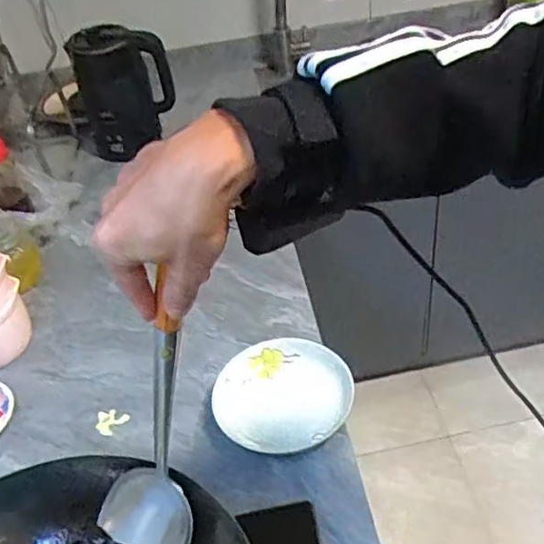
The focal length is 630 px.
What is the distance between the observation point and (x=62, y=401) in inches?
34.75

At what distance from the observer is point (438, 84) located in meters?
0.361

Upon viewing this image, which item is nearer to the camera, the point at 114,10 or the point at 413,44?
the point at 413,44

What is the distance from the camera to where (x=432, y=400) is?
1.600 m

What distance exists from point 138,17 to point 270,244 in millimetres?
1514

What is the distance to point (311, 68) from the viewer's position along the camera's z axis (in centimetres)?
36.5

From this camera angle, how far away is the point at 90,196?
127.1 cm

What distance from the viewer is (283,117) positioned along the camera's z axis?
34.7 cm

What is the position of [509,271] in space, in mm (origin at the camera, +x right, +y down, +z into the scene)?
(623, -2, 1619)

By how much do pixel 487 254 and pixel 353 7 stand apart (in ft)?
2.240

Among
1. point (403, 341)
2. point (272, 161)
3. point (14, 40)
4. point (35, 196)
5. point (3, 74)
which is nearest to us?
point (272, 161)

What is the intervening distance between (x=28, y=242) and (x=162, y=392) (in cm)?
63.8

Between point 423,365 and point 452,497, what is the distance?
378 millimetres

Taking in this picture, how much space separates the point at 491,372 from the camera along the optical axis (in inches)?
64.17

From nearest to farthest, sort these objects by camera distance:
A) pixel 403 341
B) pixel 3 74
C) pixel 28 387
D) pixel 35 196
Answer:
pixel 28 387 → pixel 35 196 → pixel 3 74 → pixel 403 341

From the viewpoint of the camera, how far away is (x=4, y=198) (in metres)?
1.054

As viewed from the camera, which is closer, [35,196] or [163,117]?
[35,196]

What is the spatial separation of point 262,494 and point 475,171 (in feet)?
1.611

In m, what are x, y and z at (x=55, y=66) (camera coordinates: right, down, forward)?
(-0.458, -0.434, 1.406)

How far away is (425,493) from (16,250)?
40.10 inches

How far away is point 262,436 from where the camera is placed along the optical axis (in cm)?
78.5

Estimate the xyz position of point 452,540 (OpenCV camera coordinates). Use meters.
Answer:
(0.402, 0.599, 1.345)

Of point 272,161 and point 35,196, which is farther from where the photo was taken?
point 35,196
